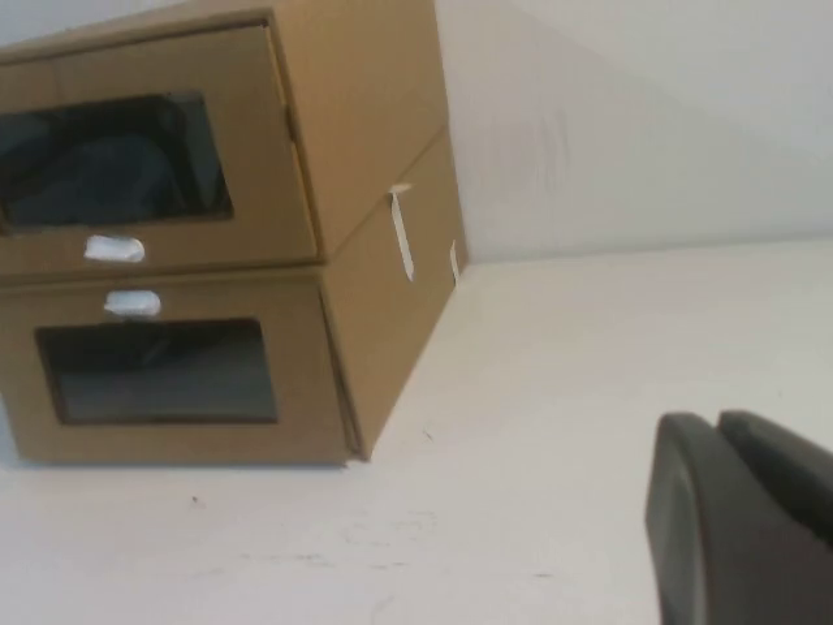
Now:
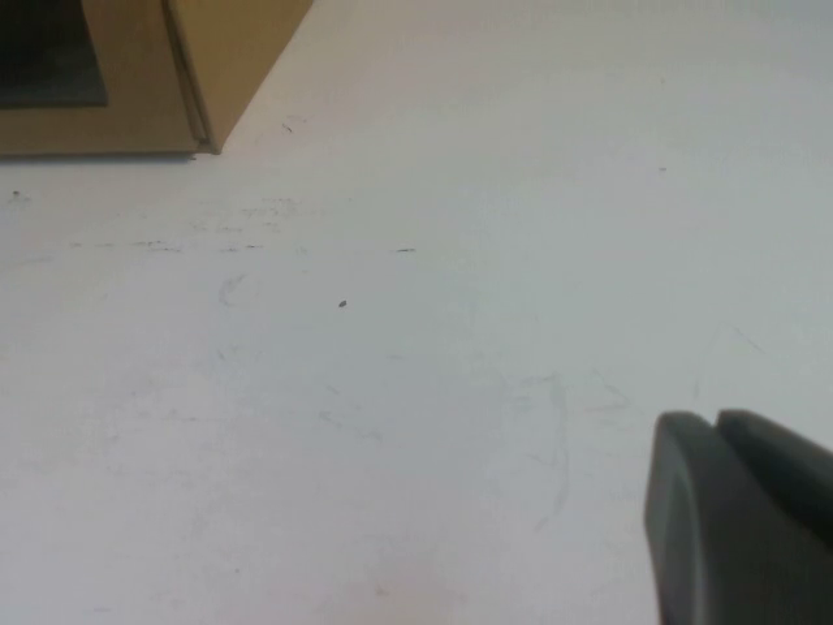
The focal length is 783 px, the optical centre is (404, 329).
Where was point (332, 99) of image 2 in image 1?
[466, 405]
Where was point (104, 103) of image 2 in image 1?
[275, 420]
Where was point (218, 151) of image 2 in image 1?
[367, 459]
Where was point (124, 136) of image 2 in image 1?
[288, 447]
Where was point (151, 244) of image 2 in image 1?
[309, 557]
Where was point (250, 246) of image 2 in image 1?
[397, 563]
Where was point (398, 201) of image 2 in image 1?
[532, 518]
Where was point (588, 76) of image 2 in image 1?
[706, 385]
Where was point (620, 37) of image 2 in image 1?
[733, 343]
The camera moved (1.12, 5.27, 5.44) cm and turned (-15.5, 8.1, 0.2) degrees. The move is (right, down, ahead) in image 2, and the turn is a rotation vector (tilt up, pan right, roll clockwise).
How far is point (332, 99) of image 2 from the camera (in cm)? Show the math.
Same point in image 1: (466, 405)
Lens distortion: small
Corrected for the turn = (466, 405) rotated by (15.5, -8.1, -0.2) degrees = (354, 191)
Shift in y = 191 − 99 = 92 px
Pixels from centre = 191 − 329 = -138 px
Depth = (focal length × move down − pixels from centre × move ahead) / shift = (783 × 5.27 − (-138) × 5.44) / 92 = (4126.41 − (-750.72)) / 92 = 4877.13 / 92 = 53.0 cm
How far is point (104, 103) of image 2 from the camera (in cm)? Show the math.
Same point in image 1: (275, 420)
Lens distortion: small
Corrected for the turn = (275, 420) rotated by (15.5, -8.1, -0.2) degrees = (156, 207)
Shift in y = 207 − 103 = 104 px
Pixels from centre = 207 − 329 = -122 px
Depth = (focal length × move down − pixels from centre × move ahead) / shift = (783 × 5.27 − (-122) × 5.44) / 104 = (4126.41 − (-663.68)) / 104 = 4790.09 / 104 = 46.1 cm
